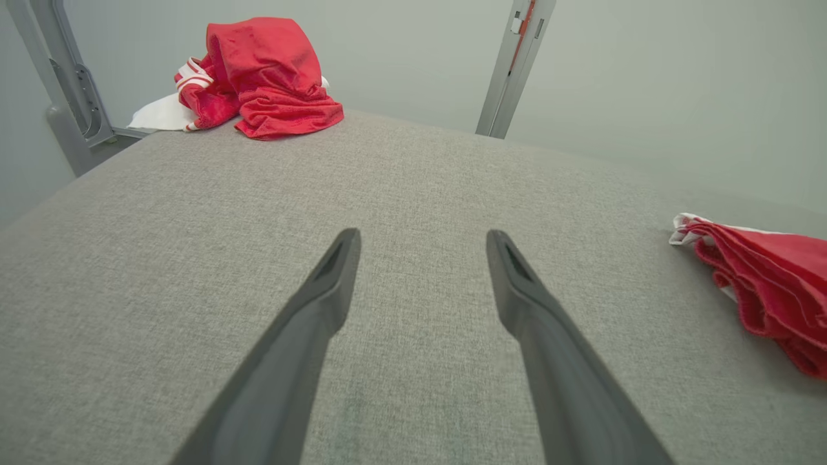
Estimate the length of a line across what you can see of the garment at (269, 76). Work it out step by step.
True size ≈ 14.9 cm
Edges: (178, 92), (319, 68)
Size in pixels = √((319 − 178)² + (92 − 68)²) = 143 px
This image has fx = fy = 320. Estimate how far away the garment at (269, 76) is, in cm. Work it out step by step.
Depth = focal length × true size ÷ size in pixels = 320 × 14.9 ÷ 143 = 33.3 cm
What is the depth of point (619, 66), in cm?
63.1
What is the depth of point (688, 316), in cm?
22.1
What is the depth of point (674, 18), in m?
0.570
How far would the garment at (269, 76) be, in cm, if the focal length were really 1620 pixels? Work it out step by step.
Depth = focal length × true size ÷ size in pixels = 1620 × 14.9 ÷ 143 = 168.8 cm
